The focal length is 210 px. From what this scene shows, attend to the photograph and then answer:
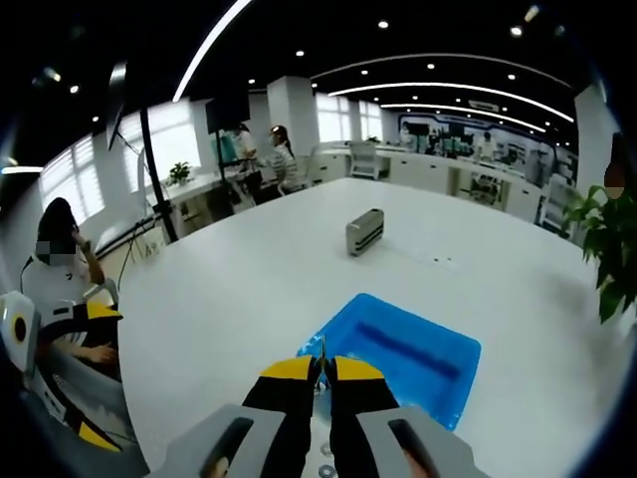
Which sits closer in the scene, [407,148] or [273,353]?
[273,353]

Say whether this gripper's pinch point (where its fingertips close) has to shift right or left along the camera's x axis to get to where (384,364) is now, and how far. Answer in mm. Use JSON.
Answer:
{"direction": "right", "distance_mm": 71}

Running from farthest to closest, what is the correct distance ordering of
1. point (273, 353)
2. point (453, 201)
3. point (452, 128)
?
point (452, 128) > point (453, 201) > point (273, 353)

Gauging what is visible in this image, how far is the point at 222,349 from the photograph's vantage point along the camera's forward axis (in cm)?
25.0

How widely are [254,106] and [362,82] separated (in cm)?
266.7

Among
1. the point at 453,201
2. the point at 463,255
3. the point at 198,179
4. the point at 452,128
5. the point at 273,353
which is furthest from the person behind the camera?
the point at 452,128

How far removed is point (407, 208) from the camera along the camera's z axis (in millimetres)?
652

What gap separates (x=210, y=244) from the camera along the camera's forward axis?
0.538 metres

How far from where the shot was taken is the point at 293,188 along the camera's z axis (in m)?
2.166

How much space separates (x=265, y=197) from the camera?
2.247 m

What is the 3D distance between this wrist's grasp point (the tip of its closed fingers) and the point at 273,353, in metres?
0.152

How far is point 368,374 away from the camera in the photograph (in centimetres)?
8.1

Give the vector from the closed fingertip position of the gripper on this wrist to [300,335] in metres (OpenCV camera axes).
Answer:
(-0.032, 0.047, 0.145)

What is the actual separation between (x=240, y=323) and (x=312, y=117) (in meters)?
4.614

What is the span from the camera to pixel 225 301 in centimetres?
33.7

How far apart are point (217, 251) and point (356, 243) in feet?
1.138

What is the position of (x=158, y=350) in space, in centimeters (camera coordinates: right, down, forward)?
(-25.6, 15.1, 23.4)

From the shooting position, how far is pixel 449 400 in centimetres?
15.0

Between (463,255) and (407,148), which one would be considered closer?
(463,255)

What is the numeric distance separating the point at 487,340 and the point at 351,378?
270 millimetres

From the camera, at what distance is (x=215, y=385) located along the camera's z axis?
0.199 m

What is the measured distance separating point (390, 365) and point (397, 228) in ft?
1.275

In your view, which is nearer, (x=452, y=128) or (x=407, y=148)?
(x=452, y=128)

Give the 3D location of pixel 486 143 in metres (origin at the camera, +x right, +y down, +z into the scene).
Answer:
(3.750, -2.511, 3.162)

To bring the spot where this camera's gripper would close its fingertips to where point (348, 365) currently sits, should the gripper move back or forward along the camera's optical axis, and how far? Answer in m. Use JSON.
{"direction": "back", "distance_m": 0.035}

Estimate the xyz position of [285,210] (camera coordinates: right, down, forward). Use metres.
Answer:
(-0.124, -0.153, 0.714)

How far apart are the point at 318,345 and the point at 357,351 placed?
0.063 metres
